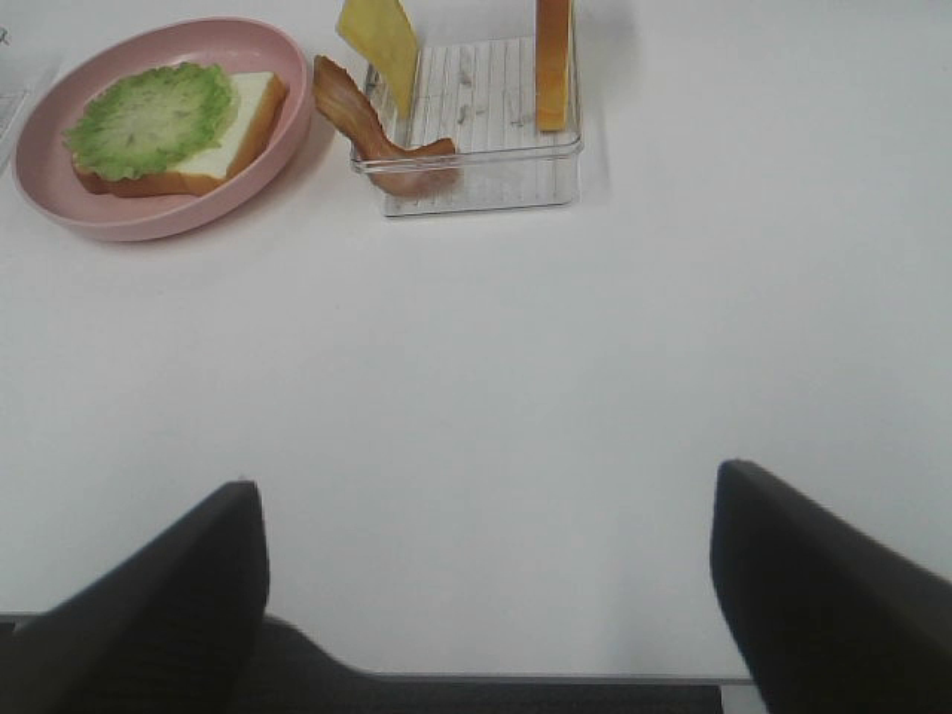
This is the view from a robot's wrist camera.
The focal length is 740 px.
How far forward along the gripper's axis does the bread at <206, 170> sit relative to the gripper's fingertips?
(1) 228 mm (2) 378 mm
2

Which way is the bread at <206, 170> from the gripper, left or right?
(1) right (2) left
2

